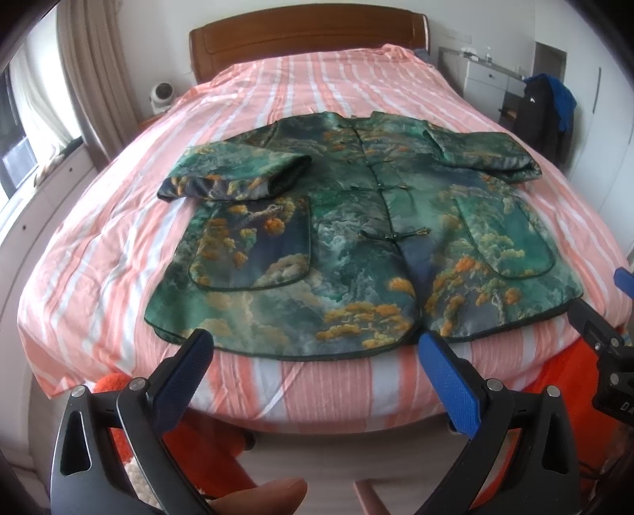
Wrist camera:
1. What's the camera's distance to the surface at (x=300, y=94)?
799 millimetres
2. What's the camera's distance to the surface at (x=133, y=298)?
256 millimetres
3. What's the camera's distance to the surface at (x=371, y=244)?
238 millimetres
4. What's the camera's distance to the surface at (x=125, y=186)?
430 millimetres
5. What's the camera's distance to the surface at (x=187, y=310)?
216 millimetres
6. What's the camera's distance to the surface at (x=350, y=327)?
196 millimetres
